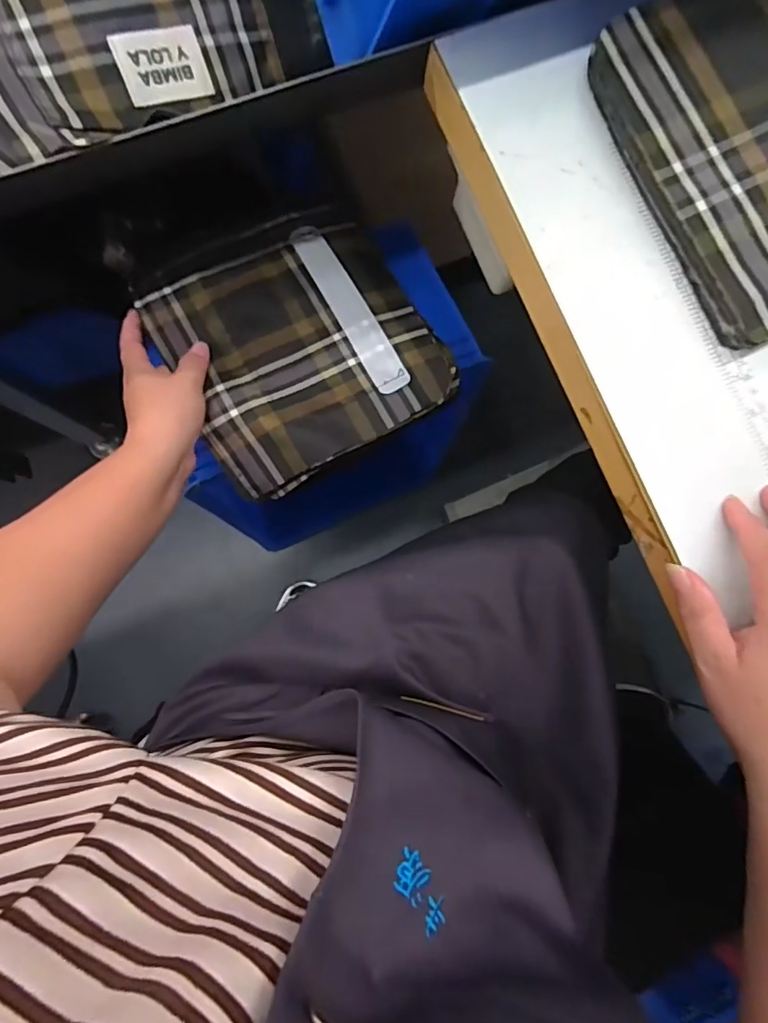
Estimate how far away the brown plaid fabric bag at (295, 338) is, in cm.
47.2
